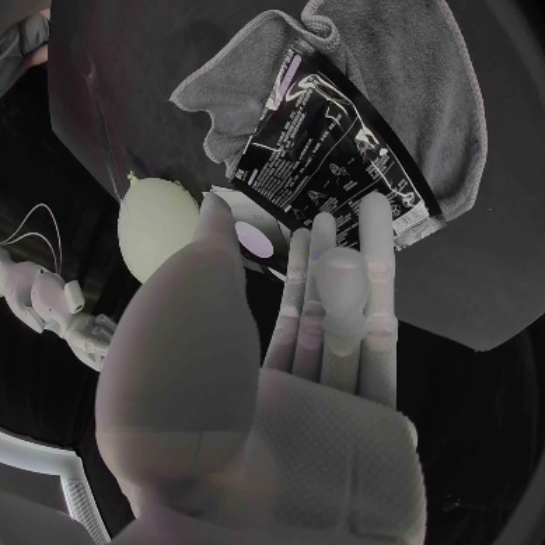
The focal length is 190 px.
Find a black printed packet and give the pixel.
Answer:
[334, 154]

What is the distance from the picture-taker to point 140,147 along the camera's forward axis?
270 millimetres

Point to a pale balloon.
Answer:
[164,224]

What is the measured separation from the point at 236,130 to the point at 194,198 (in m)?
0.197

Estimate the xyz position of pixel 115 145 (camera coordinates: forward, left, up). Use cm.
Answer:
(28.5, 32.7, 22.6)

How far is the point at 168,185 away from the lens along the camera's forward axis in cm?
28.7

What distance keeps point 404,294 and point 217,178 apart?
334 mm

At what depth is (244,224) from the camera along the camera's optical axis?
0.315m

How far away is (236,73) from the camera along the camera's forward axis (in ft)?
0.441

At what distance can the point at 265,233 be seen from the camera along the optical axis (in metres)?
0.308

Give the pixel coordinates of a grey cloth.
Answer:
[418, 70]

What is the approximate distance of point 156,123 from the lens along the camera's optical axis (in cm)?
21.5

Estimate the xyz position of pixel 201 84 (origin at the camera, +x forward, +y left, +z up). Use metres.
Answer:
(0.144, 0.065, 0.148)

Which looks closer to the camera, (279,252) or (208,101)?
(208,101)

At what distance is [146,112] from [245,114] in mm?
173

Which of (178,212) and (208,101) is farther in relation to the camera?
(178,212)

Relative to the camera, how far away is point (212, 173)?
0.858 ft

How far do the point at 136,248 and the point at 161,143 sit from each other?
14.5 centimetres

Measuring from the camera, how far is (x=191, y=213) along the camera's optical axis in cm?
31.0
